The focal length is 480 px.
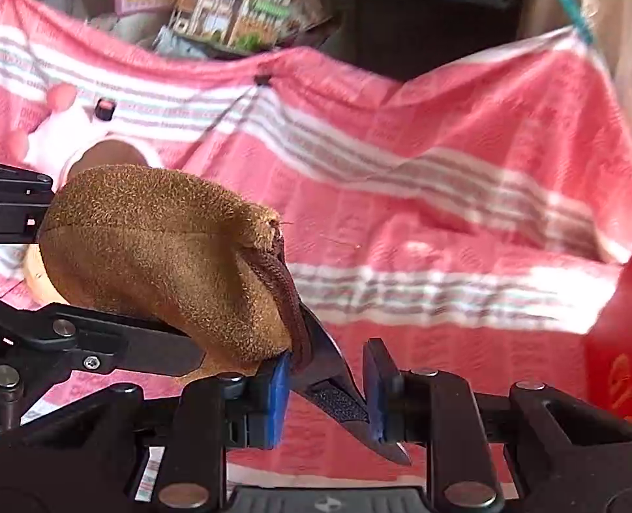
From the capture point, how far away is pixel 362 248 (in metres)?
0.590

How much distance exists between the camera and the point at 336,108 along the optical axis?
2.134ft

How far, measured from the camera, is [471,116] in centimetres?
55.5

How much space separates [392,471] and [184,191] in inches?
13.17

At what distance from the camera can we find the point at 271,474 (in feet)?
1.262

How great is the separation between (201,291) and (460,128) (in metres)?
0.521

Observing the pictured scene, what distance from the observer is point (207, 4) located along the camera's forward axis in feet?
2.409

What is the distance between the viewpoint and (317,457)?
39.4cm

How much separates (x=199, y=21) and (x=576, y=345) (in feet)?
2.417

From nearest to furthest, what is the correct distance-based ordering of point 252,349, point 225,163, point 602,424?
point 602,424 → point 252,349 → point 225,163

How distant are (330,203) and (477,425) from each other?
1.951 ft

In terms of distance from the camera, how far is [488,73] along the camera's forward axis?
20.83 inches

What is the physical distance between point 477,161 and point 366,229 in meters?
0.167

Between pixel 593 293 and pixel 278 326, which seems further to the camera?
pixel 593 293

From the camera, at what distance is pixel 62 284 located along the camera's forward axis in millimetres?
144

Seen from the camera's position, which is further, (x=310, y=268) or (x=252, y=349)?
(x=310, y=268)

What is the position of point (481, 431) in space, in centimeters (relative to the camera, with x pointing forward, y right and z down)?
(7.4, 2.7, 2.9)

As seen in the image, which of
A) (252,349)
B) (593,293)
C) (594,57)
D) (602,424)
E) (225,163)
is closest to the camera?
(602,424)

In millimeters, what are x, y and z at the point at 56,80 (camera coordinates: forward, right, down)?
(548, -344, -227)

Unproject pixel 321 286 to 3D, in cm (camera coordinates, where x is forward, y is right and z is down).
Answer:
(54.4, 0.7, 3.3)

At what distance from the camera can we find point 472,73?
20.97 inches

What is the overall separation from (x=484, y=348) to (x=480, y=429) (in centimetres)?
42.0
